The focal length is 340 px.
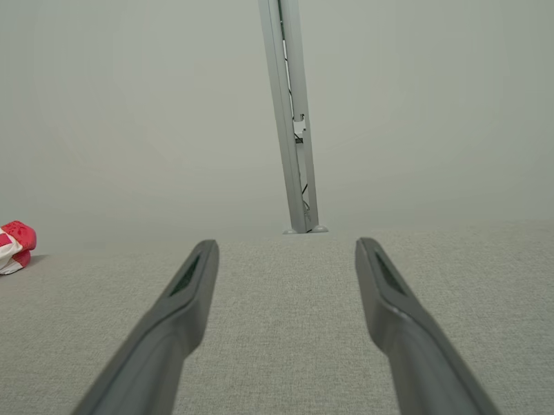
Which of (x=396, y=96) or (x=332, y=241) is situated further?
(x=396, y=96)

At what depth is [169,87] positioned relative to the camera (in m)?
0.76

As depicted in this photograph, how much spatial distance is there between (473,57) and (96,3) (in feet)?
2.54

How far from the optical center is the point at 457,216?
0.77 metres

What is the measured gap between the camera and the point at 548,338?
258 mm

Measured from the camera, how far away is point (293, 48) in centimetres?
70.0

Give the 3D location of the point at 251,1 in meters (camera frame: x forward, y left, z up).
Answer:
(0.678, 0.050, 0.406)

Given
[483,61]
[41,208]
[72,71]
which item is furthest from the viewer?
[41,208]

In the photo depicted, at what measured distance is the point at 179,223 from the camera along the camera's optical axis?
86.8 cm

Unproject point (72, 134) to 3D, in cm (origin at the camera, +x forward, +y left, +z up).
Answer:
(82.4, 49.3, 17.5)

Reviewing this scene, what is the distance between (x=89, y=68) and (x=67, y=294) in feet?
1.76

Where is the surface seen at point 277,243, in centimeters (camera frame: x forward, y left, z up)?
(49.4, -0.1, -5.3)

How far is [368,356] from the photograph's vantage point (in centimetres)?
26.5

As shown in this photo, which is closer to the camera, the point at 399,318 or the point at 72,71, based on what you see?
the point at 399,318

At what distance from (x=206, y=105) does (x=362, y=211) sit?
0.43 meters

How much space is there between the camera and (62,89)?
0.79m

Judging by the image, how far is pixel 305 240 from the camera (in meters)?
0.49

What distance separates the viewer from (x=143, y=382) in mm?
68

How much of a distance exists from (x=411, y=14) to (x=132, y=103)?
615 millimetres

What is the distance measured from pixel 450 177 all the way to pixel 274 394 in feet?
2.19

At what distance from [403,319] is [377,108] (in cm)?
70.6

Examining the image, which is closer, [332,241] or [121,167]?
[332,241]

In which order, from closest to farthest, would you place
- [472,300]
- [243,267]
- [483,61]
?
[472,300]
[243,267]
[483,61]
